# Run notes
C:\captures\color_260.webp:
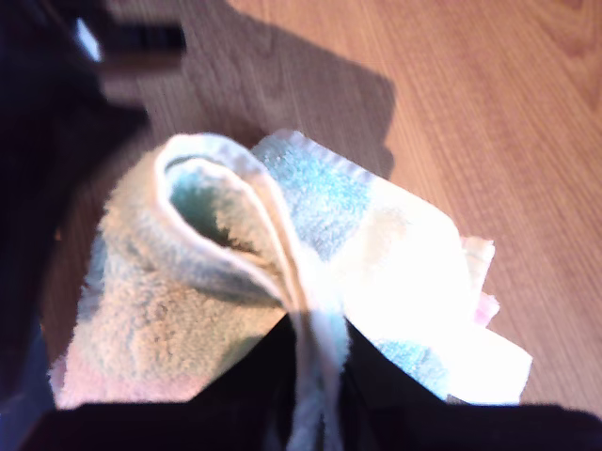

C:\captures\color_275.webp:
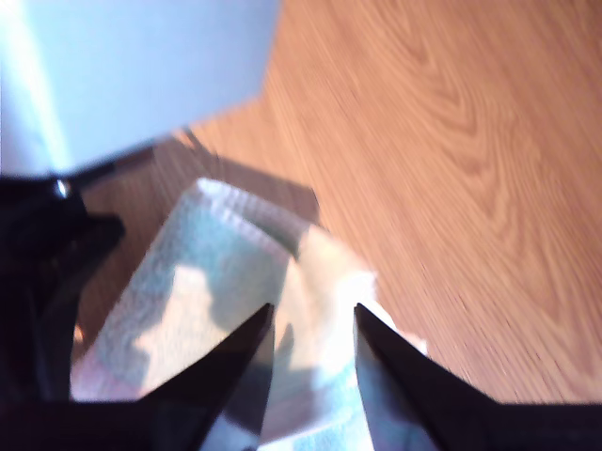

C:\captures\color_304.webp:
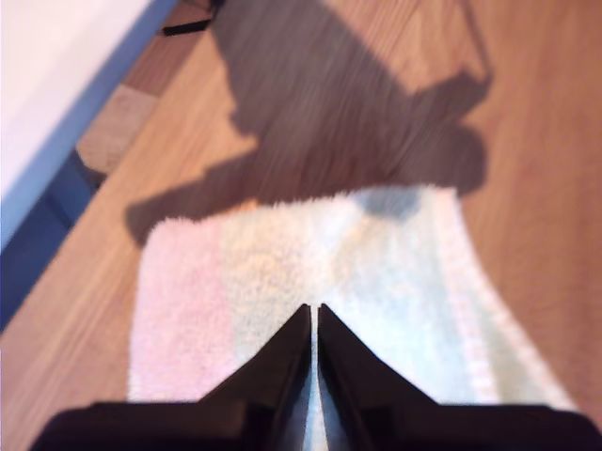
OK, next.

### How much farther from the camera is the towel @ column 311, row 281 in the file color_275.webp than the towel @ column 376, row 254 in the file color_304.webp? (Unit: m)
0.046 m

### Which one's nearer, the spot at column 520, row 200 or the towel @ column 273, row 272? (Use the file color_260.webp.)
The towel @ column 273, row 272

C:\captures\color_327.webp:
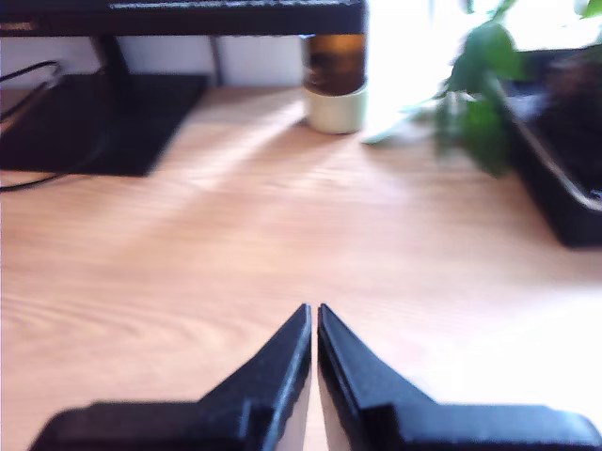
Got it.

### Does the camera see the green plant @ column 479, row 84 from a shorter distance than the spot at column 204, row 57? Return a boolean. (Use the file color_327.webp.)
True

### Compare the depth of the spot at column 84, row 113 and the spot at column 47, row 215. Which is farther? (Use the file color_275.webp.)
The spot at column 47, row 215

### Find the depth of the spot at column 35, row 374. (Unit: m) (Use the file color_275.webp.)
0.130 m

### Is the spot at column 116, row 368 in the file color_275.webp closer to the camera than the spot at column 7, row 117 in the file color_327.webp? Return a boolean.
True

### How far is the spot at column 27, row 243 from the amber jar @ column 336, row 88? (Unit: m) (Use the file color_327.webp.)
0.275 m

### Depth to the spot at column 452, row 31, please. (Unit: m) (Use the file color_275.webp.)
0.317 m

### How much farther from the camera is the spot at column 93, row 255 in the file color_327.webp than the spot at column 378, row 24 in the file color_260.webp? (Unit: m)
0.100 m

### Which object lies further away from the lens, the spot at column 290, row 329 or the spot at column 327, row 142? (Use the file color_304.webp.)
The spot at column 327, row 142

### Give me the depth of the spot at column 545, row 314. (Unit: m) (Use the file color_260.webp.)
0.191 m

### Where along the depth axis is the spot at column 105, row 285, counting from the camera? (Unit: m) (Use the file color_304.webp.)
0.170 m

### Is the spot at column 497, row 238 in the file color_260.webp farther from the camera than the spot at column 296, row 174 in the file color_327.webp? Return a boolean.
False

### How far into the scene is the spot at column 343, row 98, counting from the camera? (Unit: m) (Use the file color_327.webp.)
0.371 m

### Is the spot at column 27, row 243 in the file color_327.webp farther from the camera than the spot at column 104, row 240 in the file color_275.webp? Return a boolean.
True

